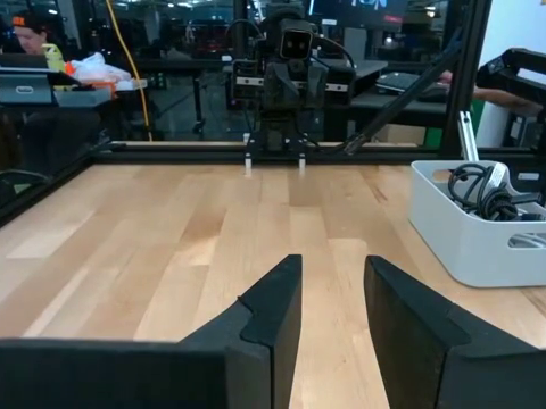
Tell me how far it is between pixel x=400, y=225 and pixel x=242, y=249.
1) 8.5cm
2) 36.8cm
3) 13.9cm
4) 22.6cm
4)
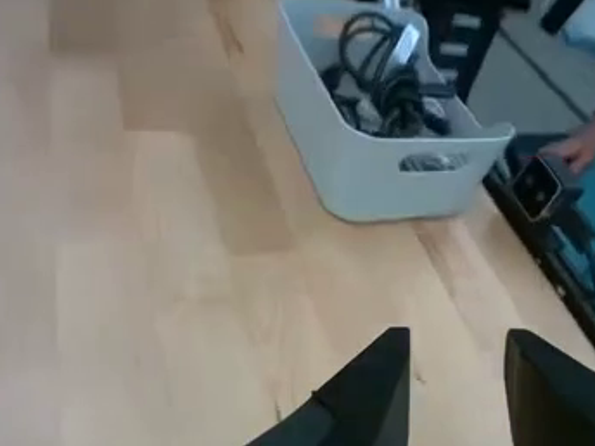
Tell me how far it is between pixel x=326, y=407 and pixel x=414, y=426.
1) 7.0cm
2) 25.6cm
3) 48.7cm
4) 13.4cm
2)
